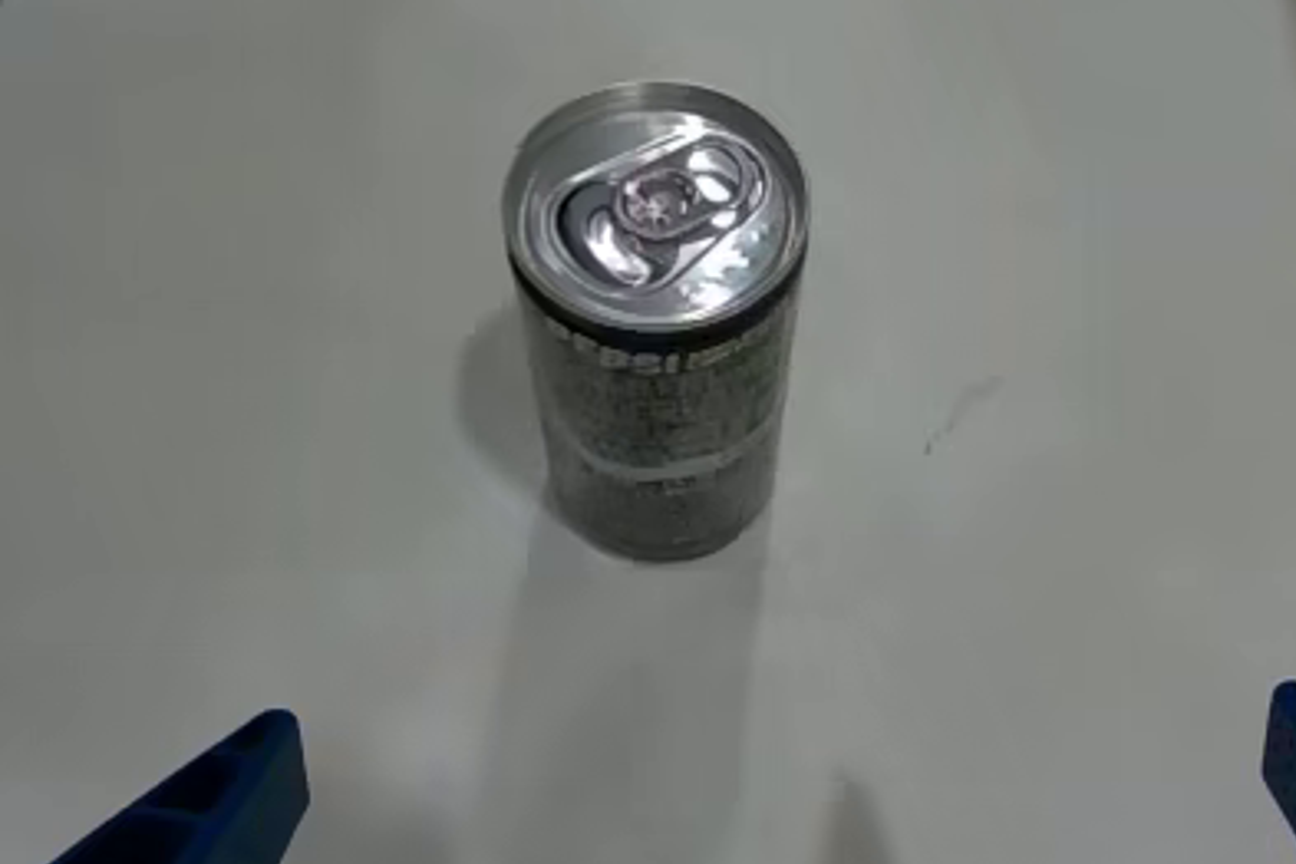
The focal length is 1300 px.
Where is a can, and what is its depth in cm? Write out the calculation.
Pixel: (661, 361)
Endpoints: (522, 323), (796, 323)
Size in the image = 796 - 522 = 274 px
Real size: about 4.7 cm
Distance = focal length * real size / size in the image = 1300 * 4.7 / 274 = 22.3 cm
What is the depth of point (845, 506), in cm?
29.8
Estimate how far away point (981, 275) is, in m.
0.336
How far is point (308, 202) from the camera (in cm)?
33.0
